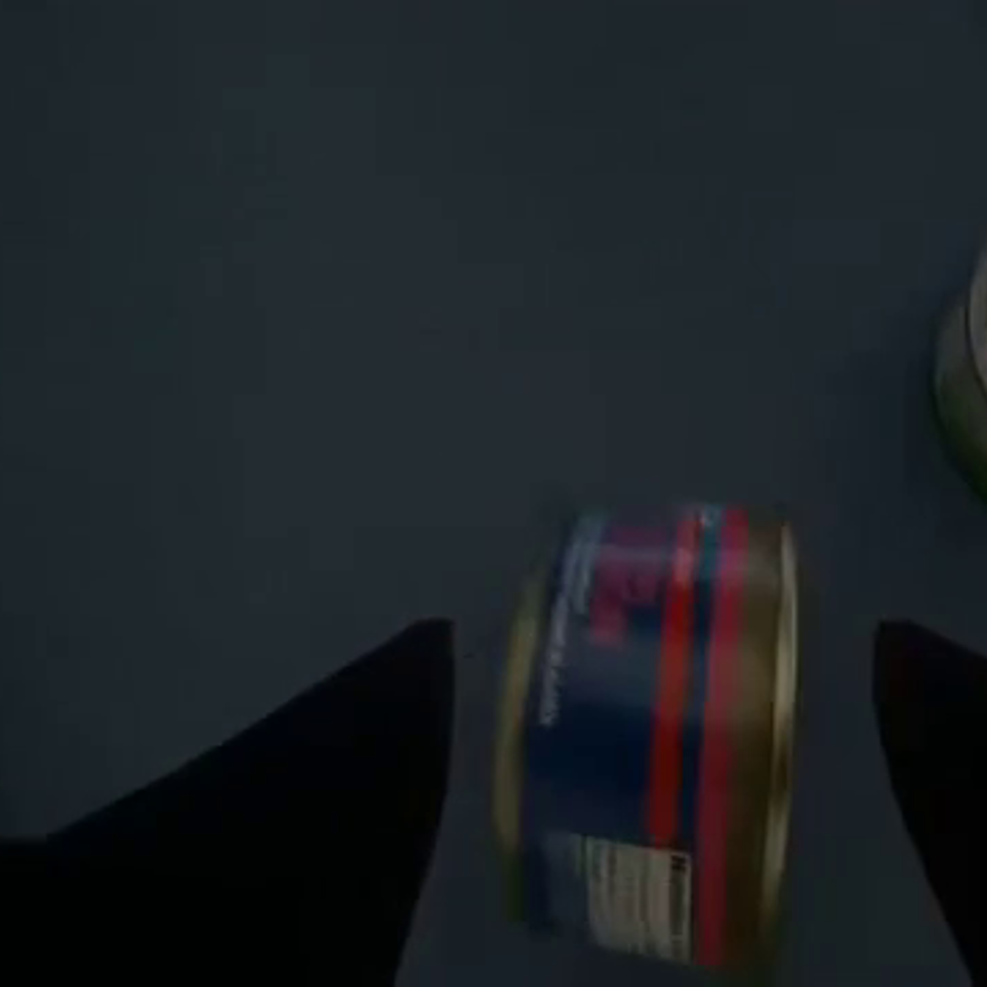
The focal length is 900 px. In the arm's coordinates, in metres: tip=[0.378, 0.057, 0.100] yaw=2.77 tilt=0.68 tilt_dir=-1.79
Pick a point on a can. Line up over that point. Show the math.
Can: pixel (642, 763)
Spot straight below the gripper: (671, 672)
Gap right in the image ≈ -0.005 m
Gap up in the image ≈ -0.013 m
Image right, in the arm's axes = (cos(yaw), sin(yaw)) = (cos(2.77), sin(2.77)) = (-0.932, 0.363)
Image up, in the arm's axes = (-sin(yaw), cos(yaw)) = (-0.363, -0.932)
Move = gap right × image right + gap up × image up = -0.005 × (-0.932, 0.363) + (-0.013) × (-0.363, -0.932) = (0.009, 0.010) m
Goal = tip + move = (0.378, 0.057) + (0.009, 0.010) = (0.387, 0.067) m
Length of the move = √(0.009² + 0.010²) = 0.013 m
Lined up before moving (within 0.02 m)? 0.013 < 0.02, so yes
